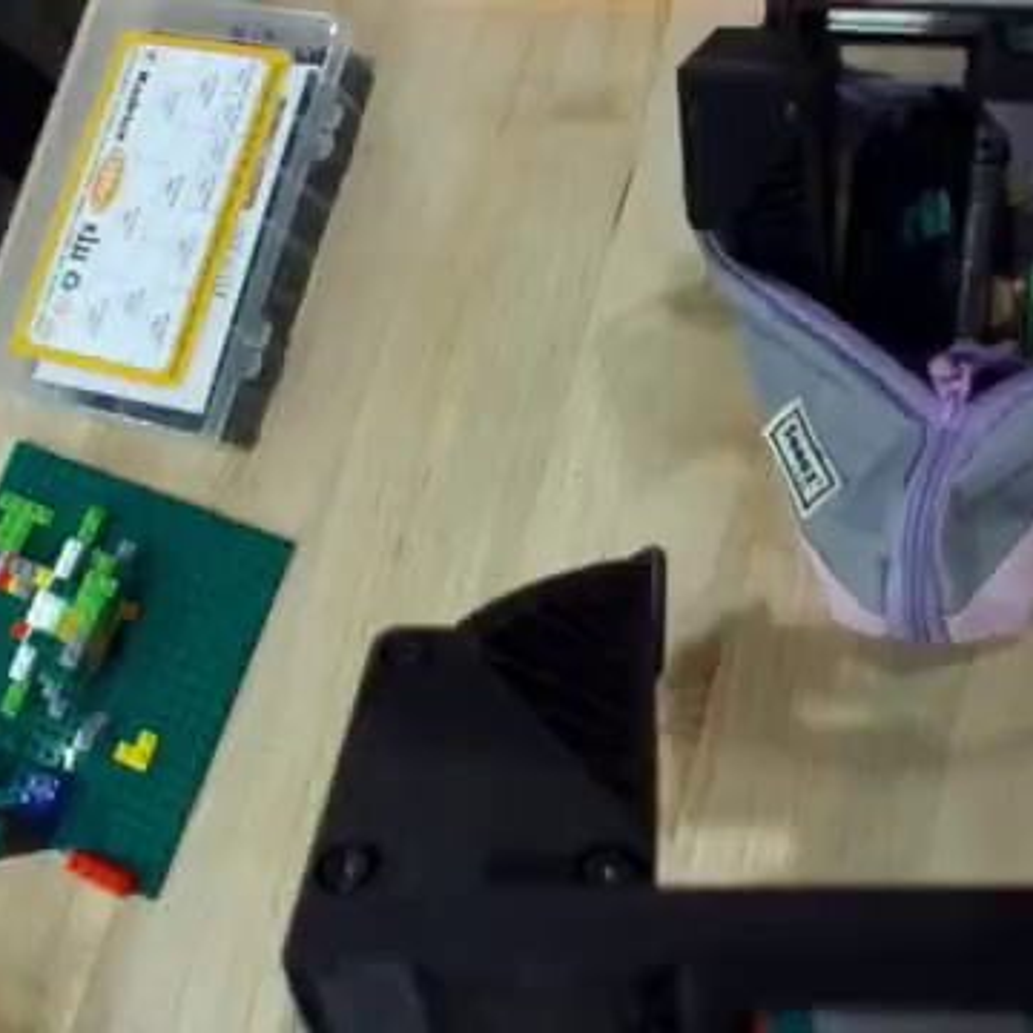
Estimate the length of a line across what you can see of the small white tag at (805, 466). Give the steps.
Actual size ~ 3.8 cm
Edges: (778, 412), (824, 504)
Size in the image = sqrt((824 - 778)**2 + (504 - 412)**2) = 103 px
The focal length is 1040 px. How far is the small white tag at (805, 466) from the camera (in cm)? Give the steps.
Depth = focal length * actual size / size in the image = 1040 * 3.8 / 103 = 38.4 cm
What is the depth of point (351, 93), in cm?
48.2
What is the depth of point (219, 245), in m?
0.451
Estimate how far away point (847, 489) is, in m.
0.348
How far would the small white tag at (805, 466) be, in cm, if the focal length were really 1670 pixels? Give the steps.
Depth = focal length * actual size / size in the image = 1670 * 3.8 / 103 = 61.6 cm
